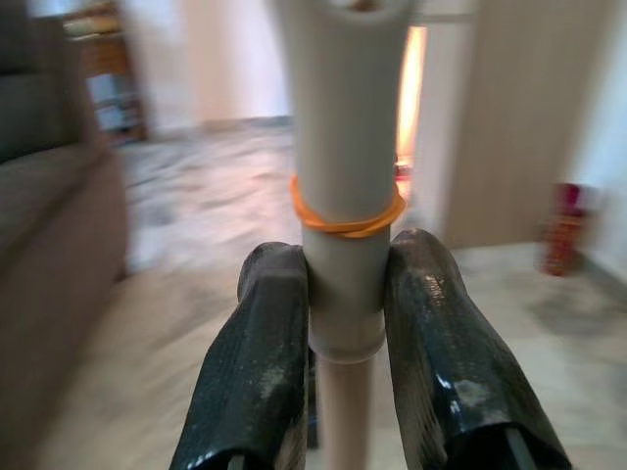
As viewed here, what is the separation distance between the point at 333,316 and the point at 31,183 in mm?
1000

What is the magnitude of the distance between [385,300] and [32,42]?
1.160 m

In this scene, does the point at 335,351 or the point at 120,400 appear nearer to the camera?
the point at 335,351

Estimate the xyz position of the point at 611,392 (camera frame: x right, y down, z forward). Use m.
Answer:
(0.706, 0.376, 0.956)

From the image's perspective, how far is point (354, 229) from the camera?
0.256 feet

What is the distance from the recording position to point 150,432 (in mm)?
901

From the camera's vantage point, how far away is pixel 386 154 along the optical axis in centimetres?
7.3

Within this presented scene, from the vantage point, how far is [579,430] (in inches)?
34.36

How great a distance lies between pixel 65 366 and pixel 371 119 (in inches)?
40.85

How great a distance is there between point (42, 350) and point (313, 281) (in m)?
0.966

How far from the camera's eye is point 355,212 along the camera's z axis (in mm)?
76

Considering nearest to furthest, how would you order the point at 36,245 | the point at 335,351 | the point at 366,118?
the point at 366,118
the point at 335,351
the point at 36,245

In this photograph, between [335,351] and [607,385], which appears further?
[607,385]

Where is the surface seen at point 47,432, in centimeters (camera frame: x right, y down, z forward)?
(-61.7, 45.2, 91.4)

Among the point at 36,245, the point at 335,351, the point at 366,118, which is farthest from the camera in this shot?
the point at 36,245

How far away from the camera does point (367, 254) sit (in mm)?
84

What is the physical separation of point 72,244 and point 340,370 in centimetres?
98.6

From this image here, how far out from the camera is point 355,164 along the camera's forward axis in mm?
71

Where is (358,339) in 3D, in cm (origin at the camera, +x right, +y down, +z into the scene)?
(1.0, 2.6, 10.0)

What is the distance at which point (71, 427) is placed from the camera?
92.1cm

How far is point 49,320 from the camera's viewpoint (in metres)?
0.848

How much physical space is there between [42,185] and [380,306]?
39.32 inches
